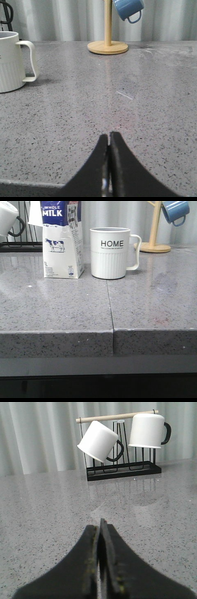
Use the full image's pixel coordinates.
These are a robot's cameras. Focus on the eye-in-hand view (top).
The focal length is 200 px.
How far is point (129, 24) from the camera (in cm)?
73.7
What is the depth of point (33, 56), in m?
0.357
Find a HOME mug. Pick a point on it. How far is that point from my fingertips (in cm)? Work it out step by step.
Where the fingertips would meet: at (112, 148), depth: about 11.7 cm
HOME mug: at (1, 61), depth: about 33.0 cm
Forward = object depth - fingertip depth = 33.0 - 11.7 = 21.3 cm
Right of the fingertips: about -18.0 cm
Down from the fingertips: about -8.5 cm
Distance = sqrt(forward^2 + right^2 + down^2) = sqrt(21.3^2 + (-18.0)^2 + (-8.5)^2) = 29.2 cm
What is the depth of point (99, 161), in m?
0.083
